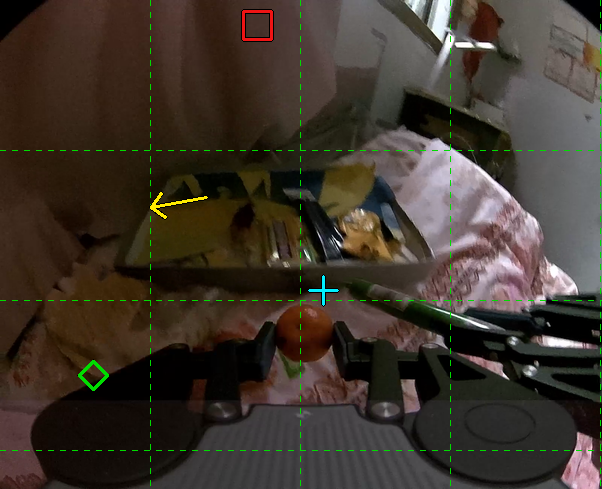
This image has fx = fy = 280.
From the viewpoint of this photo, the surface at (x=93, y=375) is 0.154 metres away.
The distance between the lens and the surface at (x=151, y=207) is 0.348 metres.
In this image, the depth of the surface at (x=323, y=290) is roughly 0.283 metres.
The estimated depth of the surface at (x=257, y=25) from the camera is 0.275 metres.
